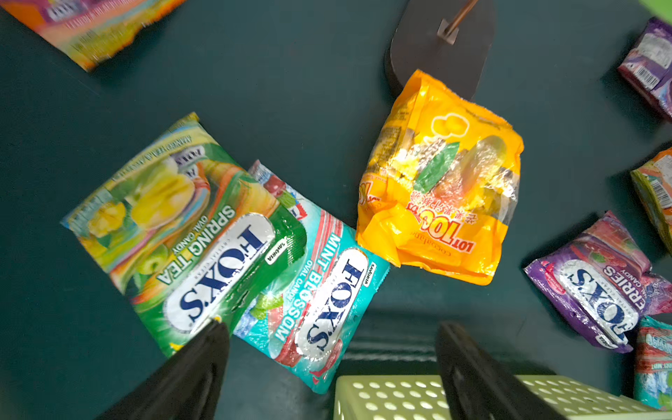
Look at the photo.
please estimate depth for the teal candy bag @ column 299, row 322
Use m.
approx. 0.204 m
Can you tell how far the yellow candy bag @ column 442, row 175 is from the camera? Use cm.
approx. 21.9 cm
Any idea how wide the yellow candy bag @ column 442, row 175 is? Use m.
approx. 0.145 m
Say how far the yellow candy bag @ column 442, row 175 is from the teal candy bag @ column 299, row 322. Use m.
approx. 0.179 m
